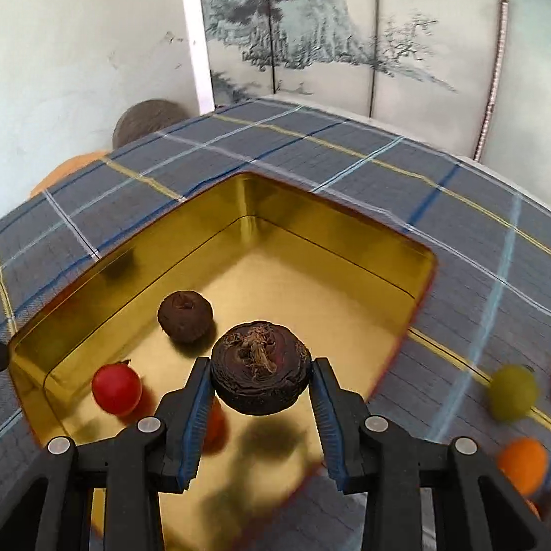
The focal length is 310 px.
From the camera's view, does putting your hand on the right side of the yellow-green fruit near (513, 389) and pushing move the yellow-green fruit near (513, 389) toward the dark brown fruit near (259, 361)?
yes
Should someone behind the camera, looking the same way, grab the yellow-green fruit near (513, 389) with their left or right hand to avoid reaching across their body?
right
